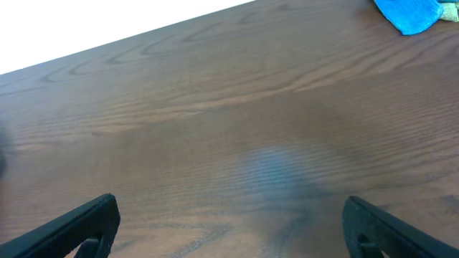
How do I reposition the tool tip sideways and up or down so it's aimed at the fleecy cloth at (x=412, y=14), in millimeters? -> 285 mm right, 83 mm up
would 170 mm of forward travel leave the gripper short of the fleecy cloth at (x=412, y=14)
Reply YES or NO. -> YES
